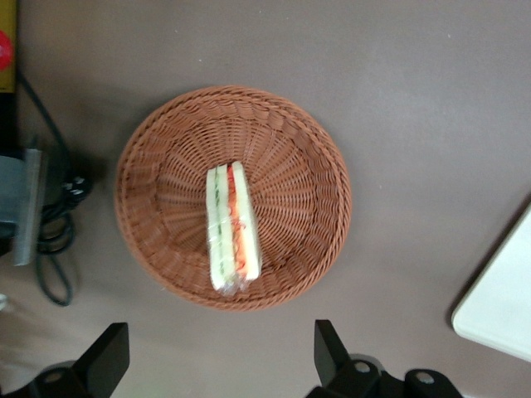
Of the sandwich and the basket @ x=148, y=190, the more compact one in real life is the sandwich.
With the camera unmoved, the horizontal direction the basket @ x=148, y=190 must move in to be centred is right.
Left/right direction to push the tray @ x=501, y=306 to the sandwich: left.
